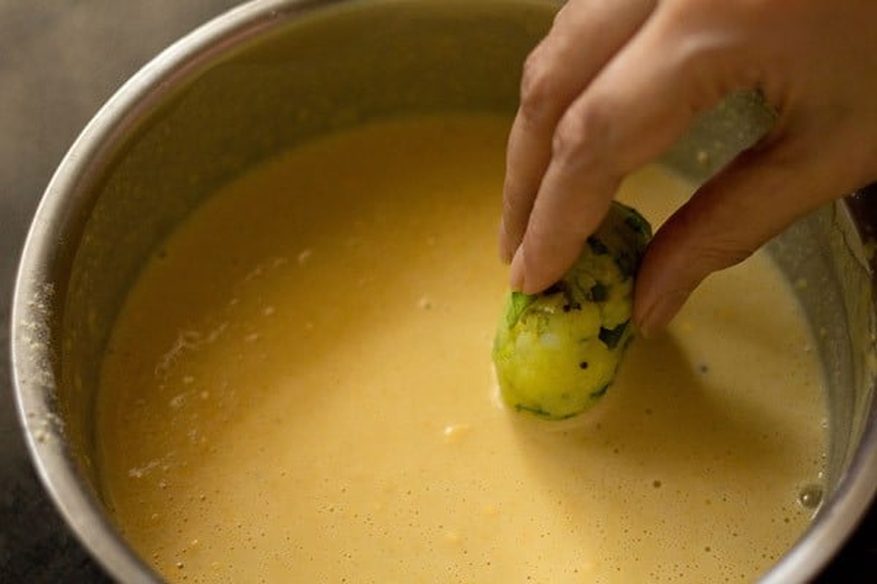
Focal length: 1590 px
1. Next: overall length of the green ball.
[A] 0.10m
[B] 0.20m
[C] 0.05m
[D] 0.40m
C
